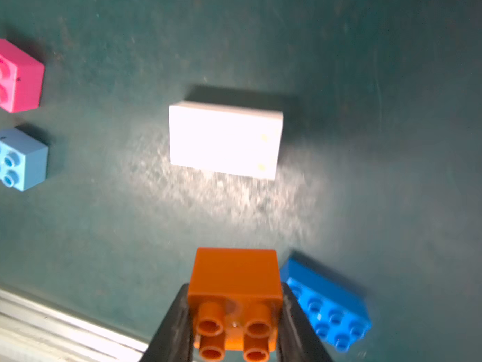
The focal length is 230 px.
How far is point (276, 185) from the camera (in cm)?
15.7
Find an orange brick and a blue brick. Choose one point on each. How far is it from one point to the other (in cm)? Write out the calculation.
Orange brick: at (235, 295), depth ≈ 7.6 cm
Blue brick: at (16, 156), depth ≈ 16.9 cm
Offset across the image ≈ 16.2 cm
Depth offset = 16.9 − 7.6 = 9.3 cm
Total distance = √(offset across the image² + depth offset²) = √(16.2² + 9.3²) = 18.7 cm
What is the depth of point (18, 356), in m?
0.332
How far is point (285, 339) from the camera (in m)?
0.077
